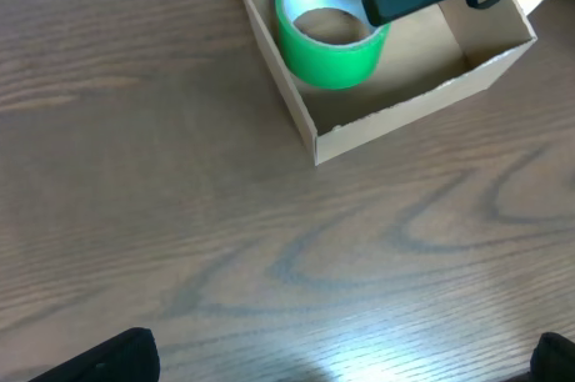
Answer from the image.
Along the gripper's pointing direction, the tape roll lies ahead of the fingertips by 277 mm.
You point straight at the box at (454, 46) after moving 115 mm right and 40 mm up.
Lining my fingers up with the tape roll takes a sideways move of 6 mm left.
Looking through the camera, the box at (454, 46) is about 412 mm away.
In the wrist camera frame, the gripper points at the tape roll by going up.
